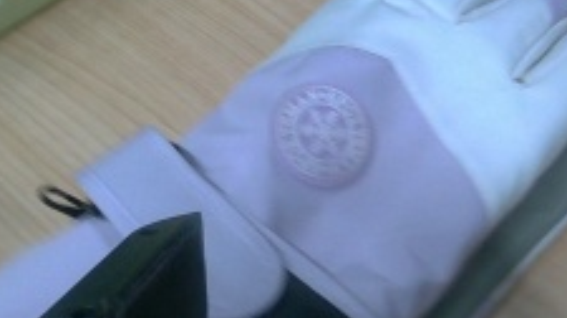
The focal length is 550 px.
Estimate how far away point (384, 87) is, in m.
0.164
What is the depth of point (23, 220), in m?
0.228
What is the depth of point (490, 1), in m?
0.191
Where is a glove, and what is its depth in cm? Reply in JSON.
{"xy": [361, 162], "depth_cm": 15.8}
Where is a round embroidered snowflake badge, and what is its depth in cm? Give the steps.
Location: (323, 135)
Opposite edges: (322, 87), (322, 185)
Size in the image = 185 - 87 = 98 px
Physical size ≈ 2.9 cm
Distance from the camera = focal length * physical size / size in the image = 550 * 2.9 / 98 = 16.3 cm
